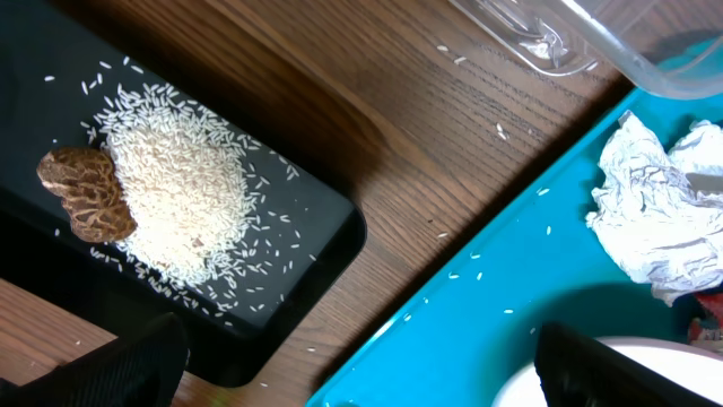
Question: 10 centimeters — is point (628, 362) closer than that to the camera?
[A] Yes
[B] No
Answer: [A]

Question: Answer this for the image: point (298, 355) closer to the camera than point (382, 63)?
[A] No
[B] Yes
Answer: [A]

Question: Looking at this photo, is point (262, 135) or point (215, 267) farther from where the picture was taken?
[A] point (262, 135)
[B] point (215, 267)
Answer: [B]

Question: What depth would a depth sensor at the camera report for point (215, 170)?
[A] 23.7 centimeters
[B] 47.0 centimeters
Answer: [A]

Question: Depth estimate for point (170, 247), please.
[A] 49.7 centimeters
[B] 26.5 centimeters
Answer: [B]

